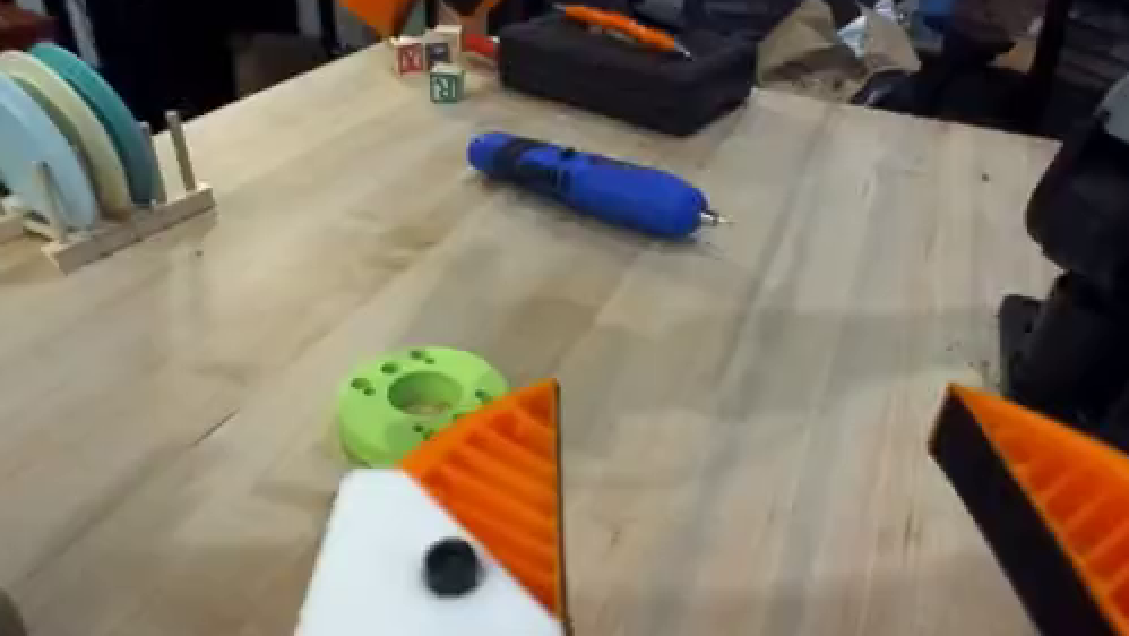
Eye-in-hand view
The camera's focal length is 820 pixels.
1. Is the blue screwdriver more than 2 cm in width? Reply YES or NO.
YES
2. distance from camera to the lime-green disc at (417, 385)? Round it. Tell me briefly.
It's roughly 43 cm from the lens.
3. The blue screwdriver, length end to end? Round it. Tell me briefly.
It's about 22 cm long.
